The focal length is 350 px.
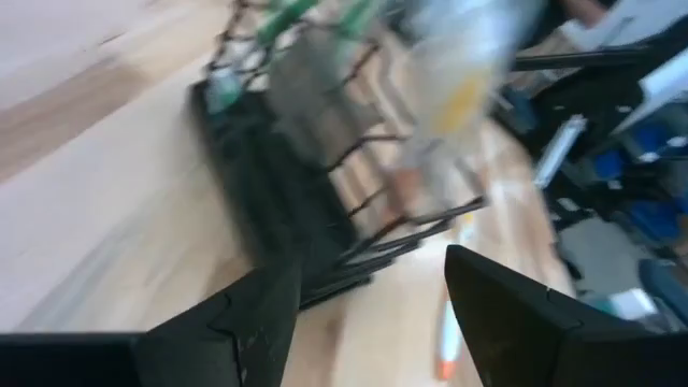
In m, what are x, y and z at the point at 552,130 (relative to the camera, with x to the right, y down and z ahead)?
(0.399, -0.129, 0.669)

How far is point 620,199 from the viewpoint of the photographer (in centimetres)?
72.8

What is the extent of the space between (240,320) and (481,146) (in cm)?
55.5

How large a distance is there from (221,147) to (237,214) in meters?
0.045

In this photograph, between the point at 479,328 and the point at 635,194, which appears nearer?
the point at 479,328

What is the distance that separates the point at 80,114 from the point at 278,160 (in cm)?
11.1

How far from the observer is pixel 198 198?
0.200 metres

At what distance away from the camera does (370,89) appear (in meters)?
0.418

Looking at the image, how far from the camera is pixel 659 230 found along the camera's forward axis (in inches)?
154.46

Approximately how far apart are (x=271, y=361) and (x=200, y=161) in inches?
6.62

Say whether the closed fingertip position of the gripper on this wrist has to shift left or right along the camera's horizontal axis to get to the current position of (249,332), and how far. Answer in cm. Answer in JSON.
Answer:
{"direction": "left", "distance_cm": 2.7}

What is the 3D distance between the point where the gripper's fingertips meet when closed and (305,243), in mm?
110

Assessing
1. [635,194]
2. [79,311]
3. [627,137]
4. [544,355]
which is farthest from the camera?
[627,137]

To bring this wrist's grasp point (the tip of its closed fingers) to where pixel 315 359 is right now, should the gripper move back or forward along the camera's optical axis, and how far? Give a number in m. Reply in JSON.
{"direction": "forward", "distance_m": 0.079}

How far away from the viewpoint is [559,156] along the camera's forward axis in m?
0.636

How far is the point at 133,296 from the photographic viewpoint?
6.04 inches

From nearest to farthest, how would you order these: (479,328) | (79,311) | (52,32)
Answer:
(479,328) < (79,311) < (52,32)

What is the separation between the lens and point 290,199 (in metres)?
0.229

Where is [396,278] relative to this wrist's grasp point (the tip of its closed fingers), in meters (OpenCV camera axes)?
(0.028, 0.043, 0.153)

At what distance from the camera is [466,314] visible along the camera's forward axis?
0.092 m

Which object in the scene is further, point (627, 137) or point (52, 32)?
point (627, 137)

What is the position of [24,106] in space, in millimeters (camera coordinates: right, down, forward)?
(-158, -44, 169)

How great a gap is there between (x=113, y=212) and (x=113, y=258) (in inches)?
0.95

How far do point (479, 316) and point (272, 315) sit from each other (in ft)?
0.163

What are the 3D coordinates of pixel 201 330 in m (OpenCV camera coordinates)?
(-0.024, 0.022, 0.057)

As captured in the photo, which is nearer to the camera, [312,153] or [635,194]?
[312,153]

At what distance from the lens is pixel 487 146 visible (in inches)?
22.56
